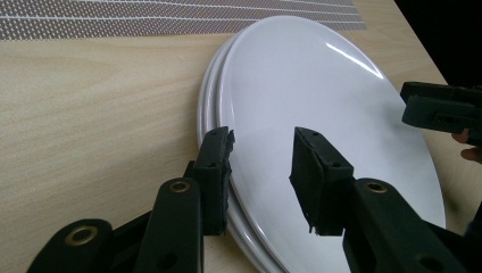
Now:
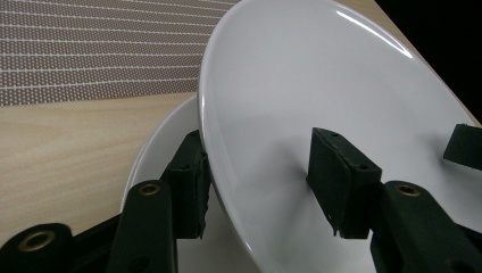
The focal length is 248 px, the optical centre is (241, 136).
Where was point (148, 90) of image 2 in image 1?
[187, 29]
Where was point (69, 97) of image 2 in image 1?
[115, 32]
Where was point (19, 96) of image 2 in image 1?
[64, 28]
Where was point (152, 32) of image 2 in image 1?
out of view
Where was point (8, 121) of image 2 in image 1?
[62, 55]
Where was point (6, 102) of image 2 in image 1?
[53, 34]
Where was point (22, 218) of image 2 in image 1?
[106, 152]
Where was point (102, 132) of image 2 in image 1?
[155, 70]
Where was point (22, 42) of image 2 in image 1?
out of view
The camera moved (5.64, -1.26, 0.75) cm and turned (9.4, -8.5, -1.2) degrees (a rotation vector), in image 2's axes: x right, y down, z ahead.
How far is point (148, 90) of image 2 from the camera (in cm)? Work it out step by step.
In image 1: (187, 29)
Lens distortion: small
Corrected for the turn = (187, 29) rotated by (-9.4, 8.5, 1.2) degrees = (228, 75)
Shift in x = 228 - 148 = 80 px
Pixels from centre = 228 - 241 = -13 px
Depth = (focal length × move right - pixels from centre × move ahead) / shift = (248 × 5.64 - (-13) × 0.75) / 80 = (1398.72 - (-9.75)) / 80 = 1408.47 / 80 = 17.6 cm
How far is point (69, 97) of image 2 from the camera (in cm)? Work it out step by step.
In image 1: (115, 32)
Lens distortion: small
Corrected for the turn = (115, 32) rotated by (-9.4, 8.5, 1.2) degrees = (165, 80)
Shift in x = 165 - 69 = 96 px
Pixels from centre = 165 - 241 = -76 px
Depth = (focal length × move right - pixels from centre × move ahead) / shift = (248 × 5.64 - (-76) × 0.75) / 96 = (1398.72 - (-57)) / 96 = 1455.72 / 96 = 15.2 cm
